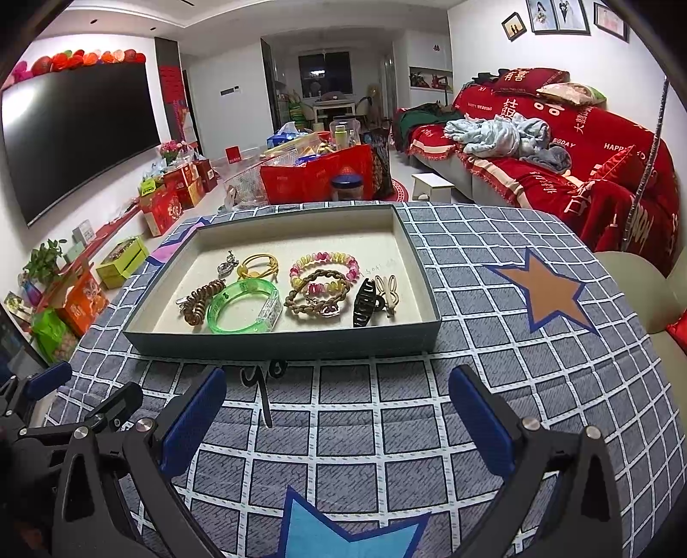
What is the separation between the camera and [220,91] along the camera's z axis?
3.232 meters

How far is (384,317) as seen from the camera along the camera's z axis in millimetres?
229

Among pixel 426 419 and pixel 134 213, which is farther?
pixel 134 213

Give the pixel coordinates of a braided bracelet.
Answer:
(316, 296)

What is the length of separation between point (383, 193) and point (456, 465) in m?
0.921

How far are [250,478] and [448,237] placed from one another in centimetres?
34.5

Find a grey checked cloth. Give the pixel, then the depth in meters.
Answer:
(493, 364), 0.181 meters

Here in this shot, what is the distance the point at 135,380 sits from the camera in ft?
0.631

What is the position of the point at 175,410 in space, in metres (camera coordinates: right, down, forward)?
(-0.051, 0.037, 0.066)

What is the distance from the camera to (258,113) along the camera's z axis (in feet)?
12.042

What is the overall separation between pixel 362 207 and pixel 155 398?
325mm

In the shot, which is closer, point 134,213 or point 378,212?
point 378,212

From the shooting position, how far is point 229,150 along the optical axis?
76.2 cm

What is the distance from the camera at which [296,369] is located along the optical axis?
0.658 feet

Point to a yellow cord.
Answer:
[257,263]

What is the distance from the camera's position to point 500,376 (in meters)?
0.172

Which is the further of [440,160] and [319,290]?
[440,160]

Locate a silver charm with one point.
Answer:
(227, 266)

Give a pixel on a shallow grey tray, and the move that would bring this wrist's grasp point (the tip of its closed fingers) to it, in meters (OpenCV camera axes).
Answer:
(283, 344), offset (-0.041, 0.001, 0.062)

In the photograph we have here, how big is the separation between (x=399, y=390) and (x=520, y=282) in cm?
19.7

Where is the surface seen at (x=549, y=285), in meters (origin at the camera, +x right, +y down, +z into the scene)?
(0.254, -0.009, 0.239)

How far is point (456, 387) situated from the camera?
0.087 meters

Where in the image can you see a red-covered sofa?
[579, 141]
